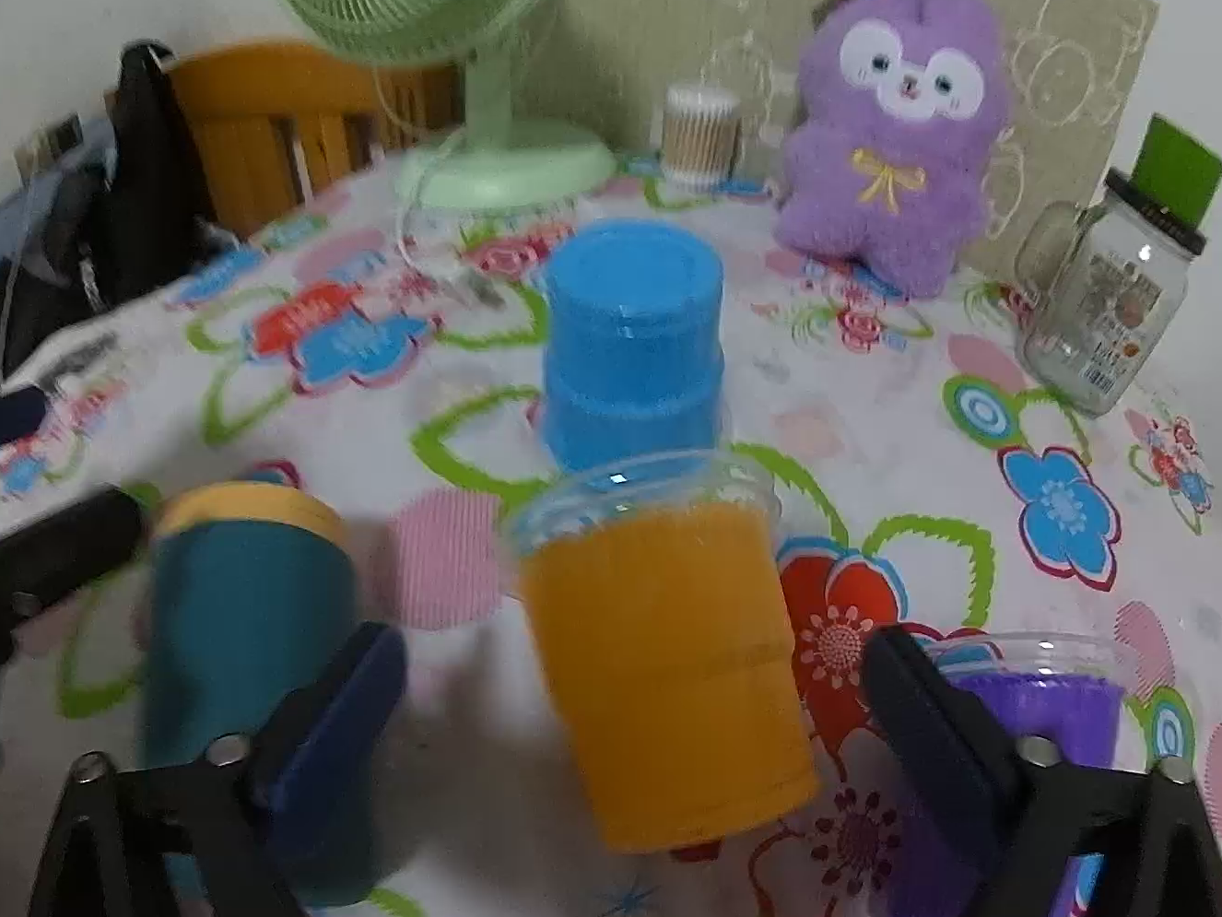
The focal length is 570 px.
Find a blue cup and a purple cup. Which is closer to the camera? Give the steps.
Blue cup: pixel (634, 356), depth ≈ 15.8 cm
Purple cup: pixel (1043, 685), depth ≈ 9.8 cm
Compare the depths: 9.8 < 15.8
Answer: purple cup
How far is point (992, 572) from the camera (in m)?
0.19
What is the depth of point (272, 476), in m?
0.20
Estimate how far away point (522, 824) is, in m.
0.13
